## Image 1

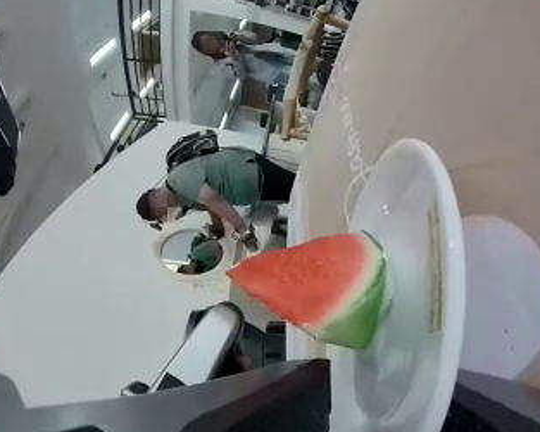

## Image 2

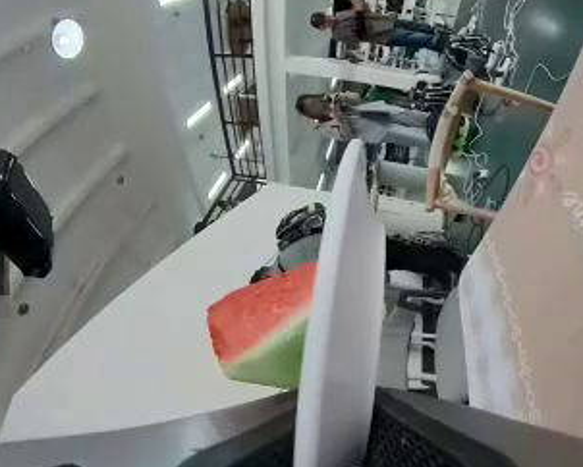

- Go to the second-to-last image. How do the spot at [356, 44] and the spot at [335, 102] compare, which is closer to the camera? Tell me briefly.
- The spot at [356, 44] is closer to the camera.
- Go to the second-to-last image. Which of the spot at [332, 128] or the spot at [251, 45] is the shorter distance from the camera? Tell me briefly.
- That's the spot at [332, 128].
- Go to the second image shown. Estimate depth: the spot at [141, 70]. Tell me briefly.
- It's roughly 536.5 centimetres from the lens.
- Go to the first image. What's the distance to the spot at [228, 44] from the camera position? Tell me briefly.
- I'd estimate 217.4 centimetres.
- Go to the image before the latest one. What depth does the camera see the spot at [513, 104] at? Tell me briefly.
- About 5.6 centimetres.
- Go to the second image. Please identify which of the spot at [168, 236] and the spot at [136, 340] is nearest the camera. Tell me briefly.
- The spot at [136, 340] is closer.
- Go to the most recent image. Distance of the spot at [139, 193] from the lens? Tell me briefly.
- 686.2 centimetres.
